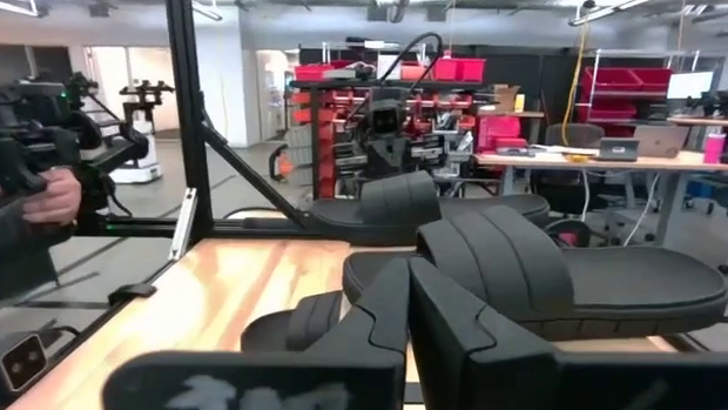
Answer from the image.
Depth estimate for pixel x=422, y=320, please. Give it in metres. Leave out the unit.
0.08
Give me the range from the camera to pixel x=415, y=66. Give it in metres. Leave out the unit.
2.17
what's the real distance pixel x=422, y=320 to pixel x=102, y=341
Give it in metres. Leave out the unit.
0.51
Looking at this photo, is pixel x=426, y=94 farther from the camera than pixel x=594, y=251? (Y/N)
Y
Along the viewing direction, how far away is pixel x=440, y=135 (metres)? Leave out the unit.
2.17
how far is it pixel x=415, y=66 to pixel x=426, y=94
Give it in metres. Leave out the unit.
0.18
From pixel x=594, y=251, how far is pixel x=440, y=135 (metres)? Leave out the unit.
1.95
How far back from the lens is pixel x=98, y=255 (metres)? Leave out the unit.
2.74
